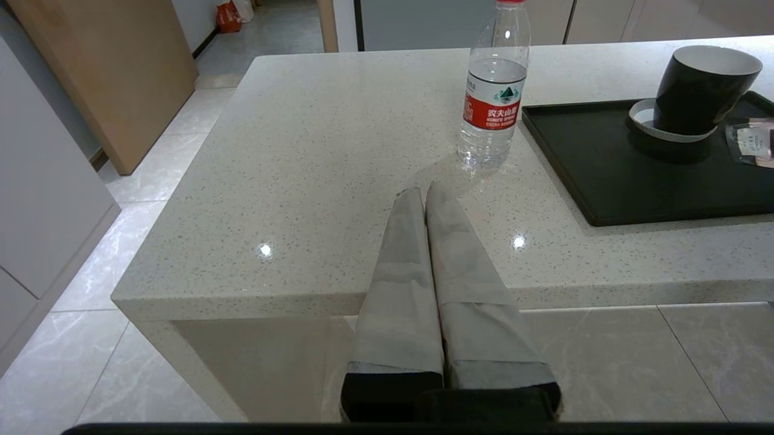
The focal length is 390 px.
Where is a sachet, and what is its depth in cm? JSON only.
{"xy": [756, 140], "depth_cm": 48.6}
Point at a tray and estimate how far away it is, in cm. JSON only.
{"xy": [604, 180], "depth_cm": 45.5}
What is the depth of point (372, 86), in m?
0.679
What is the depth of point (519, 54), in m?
0.390
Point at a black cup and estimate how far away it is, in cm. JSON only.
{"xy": [701, 84], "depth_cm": 44.4}
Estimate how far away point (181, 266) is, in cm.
39.7
